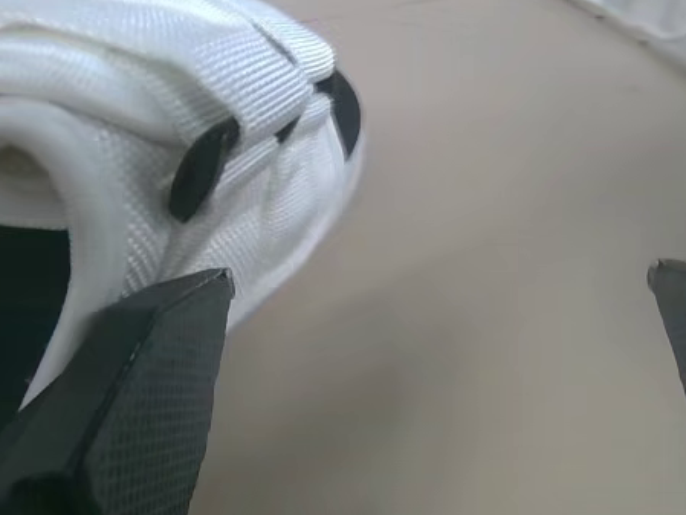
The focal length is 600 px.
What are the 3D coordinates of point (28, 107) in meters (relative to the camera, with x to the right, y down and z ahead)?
(-0.042, -0.020, 0.083)

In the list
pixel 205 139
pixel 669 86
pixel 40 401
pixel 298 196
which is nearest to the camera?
pixel 40 401

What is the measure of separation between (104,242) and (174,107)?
0.83 inches

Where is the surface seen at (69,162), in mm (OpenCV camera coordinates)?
(-34, -12, 79)

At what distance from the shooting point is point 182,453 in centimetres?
7.8

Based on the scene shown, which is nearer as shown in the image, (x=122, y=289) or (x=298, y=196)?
(x=122, y=289)

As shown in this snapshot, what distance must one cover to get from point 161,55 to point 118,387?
0.159 ft

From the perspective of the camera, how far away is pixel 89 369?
67 mm

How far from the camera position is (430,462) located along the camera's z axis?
0.455ft

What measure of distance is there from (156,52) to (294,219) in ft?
0.182

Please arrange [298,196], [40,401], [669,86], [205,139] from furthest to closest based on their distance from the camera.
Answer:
[669,86], [298,196], [205,139], [40,401]

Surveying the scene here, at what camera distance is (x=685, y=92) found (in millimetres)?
358

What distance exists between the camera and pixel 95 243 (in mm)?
81

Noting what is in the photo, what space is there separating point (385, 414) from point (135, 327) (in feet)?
0.278

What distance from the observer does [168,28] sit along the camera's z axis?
0.311ft

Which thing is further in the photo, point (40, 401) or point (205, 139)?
point (205, 139)

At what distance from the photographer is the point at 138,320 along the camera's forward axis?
0.074 m

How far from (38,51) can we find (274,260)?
6.2 centimetres

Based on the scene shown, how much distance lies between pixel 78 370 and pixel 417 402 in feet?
0.322

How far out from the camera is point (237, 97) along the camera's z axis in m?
0.096

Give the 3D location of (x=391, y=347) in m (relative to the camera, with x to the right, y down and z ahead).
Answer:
(0.013, 0.024, 0.160)

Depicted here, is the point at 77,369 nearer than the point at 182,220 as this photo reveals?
Yes

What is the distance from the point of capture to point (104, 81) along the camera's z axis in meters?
0.084
